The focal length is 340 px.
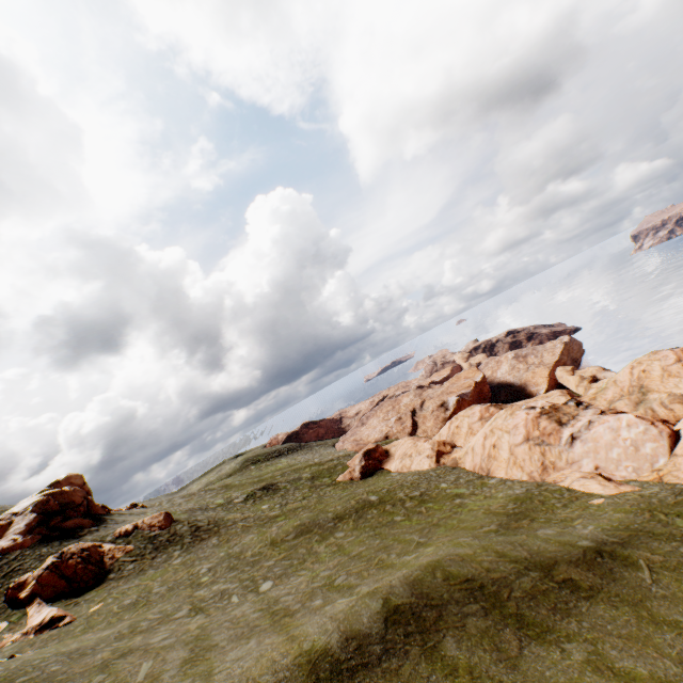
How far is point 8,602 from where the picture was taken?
1033 inches

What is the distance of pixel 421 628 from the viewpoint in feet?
38.0

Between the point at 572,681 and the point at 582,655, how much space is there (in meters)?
1.27

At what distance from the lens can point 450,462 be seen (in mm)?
41500

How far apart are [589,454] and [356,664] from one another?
26451 mm

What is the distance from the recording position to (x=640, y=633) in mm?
10586

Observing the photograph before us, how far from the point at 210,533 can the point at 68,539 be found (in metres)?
13.4

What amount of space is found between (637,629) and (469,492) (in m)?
20.8

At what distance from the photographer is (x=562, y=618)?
38.6 feet

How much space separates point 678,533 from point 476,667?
1317 cm

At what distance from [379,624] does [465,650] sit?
283 centimetres

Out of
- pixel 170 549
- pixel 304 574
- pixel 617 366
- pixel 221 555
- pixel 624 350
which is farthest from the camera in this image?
pixel 624 350

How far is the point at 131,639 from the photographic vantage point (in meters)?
16.5

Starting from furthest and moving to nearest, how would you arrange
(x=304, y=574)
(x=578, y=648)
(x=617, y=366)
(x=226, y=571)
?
(x=617, y=366) → (x=226, y=571) → (x=304, y=574) → (x=578, y=648)

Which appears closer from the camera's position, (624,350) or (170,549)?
(170,549)

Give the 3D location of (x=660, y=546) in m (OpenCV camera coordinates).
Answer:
(14.07, 9.07, 15.08)

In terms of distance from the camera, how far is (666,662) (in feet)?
30.7

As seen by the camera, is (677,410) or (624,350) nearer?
(677,410)

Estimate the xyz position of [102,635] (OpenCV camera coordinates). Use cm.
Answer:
(-1288, 1587, 1844)

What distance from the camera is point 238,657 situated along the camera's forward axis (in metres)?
11.8

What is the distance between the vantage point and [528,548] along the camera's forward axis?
16.6 metres

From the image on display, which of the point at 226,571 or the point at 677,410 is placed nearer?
the point at 226,571

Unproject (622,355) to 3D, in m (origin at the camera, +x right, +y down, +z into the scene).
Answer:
(62.79, 3.22, 76.25)
